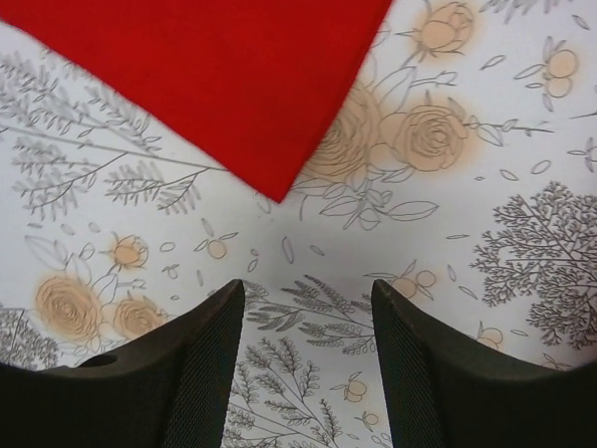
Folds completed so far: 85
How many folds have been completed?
85 folds

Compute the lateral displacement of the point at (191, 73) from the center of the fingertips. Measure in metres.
left: 0.049m

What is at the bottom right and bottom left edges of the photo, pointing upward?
Two black gripper fingers

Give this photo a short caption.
Gripper above cloth on a floral surface

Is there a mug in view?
No

